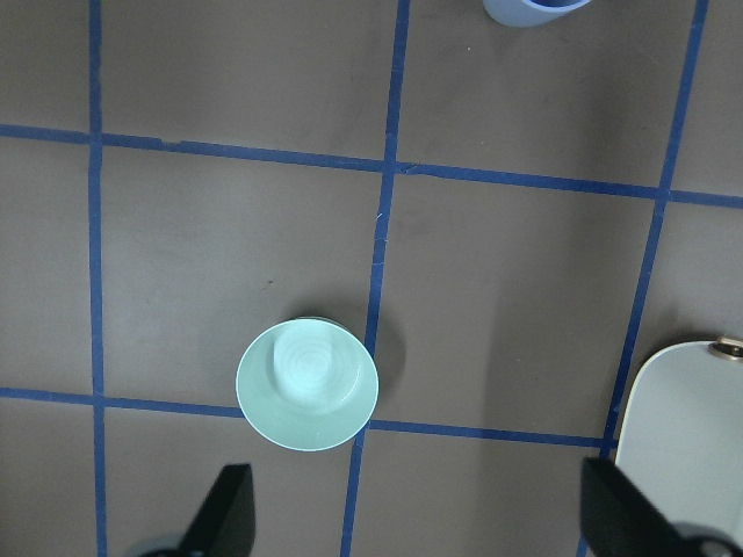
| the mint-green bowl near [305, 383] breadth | 12.0cm |
